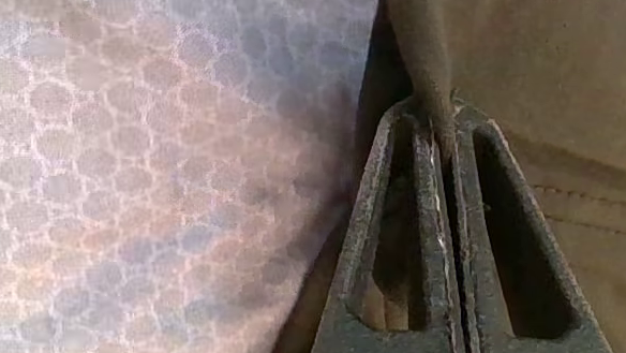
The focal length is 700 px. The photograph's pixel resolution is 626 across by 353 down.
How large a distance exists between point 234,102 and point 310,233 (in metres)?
0.039

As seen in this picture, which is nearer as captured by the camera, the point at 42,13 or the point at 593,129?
the point at 42,13

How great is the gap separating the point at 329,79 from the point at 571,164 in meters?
0.063

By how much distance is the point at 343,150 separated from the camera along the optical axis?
0.156 m

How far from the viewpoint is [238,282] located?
0.159 metres

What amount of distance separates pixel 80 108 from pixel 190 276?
4.5 cm

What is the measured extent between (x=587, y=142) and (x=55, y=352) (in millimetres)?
124

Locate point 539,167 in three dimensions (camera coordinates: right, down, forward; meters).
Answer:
(0.054, -0.002, 0.162)

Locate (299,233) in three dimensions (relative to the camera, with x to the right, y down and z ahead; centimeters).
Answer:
(-0.3, 1.3, 16.1)

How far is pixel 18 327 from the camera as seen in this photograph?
14.2 cm

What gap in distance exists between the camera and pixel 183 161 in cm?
14.0

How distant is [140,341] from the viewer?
15.6 cm

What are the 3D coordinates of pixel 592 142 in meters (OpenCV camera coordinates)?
(0.065, -0.008, 0.157)

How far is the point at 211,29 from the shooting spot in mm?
132

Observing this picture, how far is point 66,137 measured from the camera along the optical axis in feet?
0.423

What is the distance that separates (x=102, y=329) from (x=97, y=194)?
32 millimetres

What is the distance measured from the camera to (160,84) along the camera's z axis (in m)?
0.132

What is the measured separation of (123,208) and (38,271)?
0.064ft

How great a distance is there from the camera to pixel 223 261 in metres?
0.155
